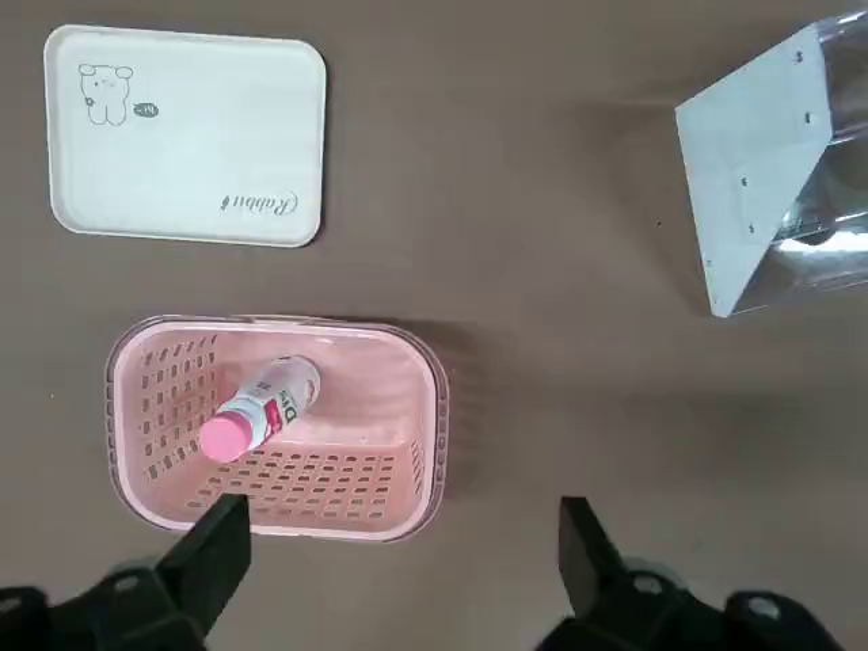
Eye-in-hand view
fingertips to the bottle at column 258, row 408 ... 33.6 centimeters
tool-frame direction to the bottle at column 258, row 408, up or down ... down
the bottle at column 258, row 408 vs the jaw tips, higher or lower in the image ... higher
